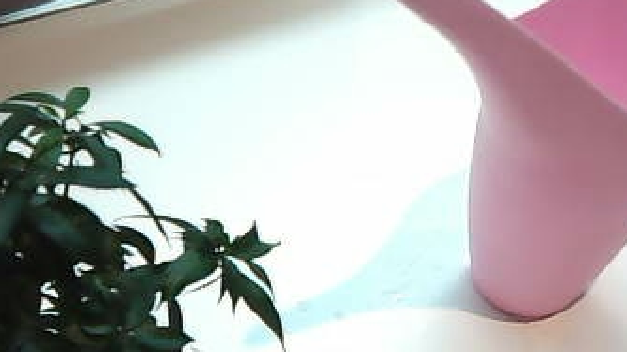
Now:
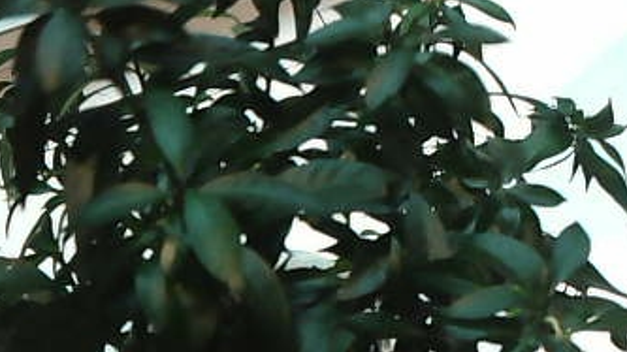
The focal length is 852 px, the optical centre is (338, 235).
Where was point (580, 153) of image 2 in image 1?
[227, 275]
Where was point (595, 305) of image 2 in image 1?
out of view
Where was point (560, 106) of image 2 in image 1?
[209, 228]
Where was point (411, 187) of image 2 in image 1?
[25, 337]
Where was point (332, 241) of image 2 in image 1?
out of view
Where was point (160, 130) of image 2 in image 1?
out of view
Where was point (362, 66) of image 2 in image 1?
out of view
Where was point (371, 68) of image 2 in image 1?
out of view
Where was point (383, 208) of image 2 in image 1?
out of view
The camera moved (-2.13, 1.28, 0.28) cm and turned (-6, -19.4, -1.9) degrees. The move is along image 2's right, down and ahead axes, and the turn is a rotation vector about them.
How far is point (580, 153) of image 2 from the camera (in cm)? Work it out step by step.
Same point in image 1: (227, 275)
Lens distortion: small
With the camera's turn undone = (227, 275) rotated by (6, 19.4, 1.9) degrees = (519, 186)
Parallax in x = 519 - 580 = -61 px
Pixels from centre = 519 - 338 = 181 px
Depth = (focal length · move right - pixels from centre · move ahead) / parallax = (852 · (-2.13) - 181 · 0.28) / (-61) = (-1814.76 - 50.68) / (-61) = -1865.44 / (-61) = 30.6 cm
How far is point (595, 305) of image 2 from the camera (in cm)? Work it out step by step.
Same point in image 1: out of view, so can't triangulate
Depth by eye ≈ 19.7 cm
